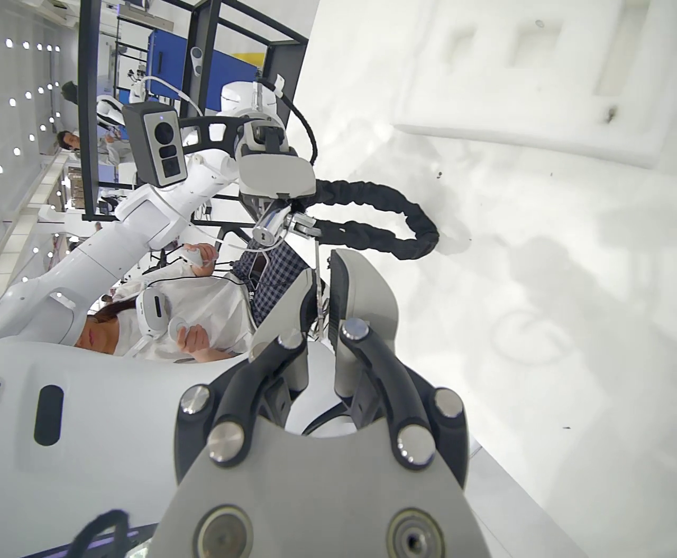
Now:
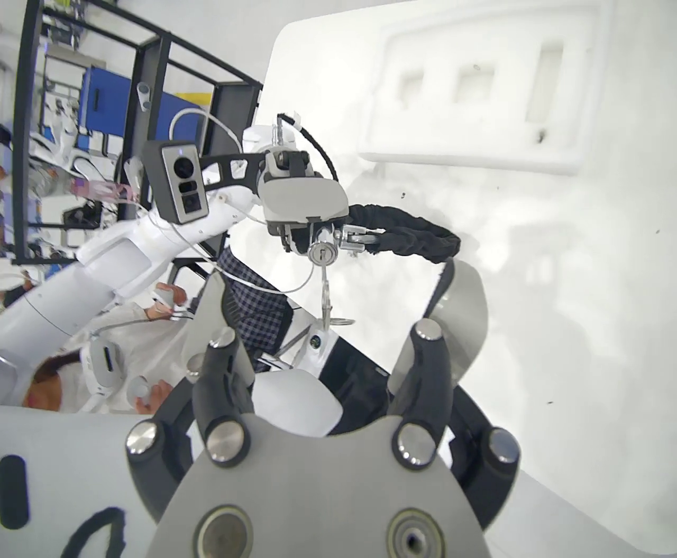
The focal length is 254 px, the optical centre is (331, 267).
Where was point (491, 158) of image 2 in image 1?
[545, 137]
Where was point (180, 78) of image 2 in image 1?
[239, 39]
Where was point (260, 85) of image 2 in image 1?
[307, 43]
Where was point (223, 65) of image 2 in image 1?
[275, 25]
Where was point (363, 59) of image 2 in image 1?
[410, 14]
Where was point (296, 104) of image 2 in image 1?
[336, 65]
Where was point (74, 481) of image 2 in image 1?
[101, 412]
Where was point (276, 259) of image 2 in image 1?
hidden
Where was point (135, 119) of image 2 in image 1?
[190, 83]
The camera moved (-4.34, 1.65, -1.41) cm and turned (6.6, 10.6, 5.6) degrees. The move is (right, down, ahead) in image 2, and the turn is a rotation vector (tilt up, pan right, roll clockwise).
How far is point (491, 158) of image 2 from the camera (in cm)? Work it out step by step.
Same point in image 1: (545, 137)
Lens distortion: too large to triangulate
Estimated depth ~ 31.1 cm
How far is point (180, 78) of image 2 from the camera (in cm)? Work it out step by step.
Same point in image 1: (239, 39)
Lens distortion: too large to triangulate
Estimated depth ~ 219.7 cm
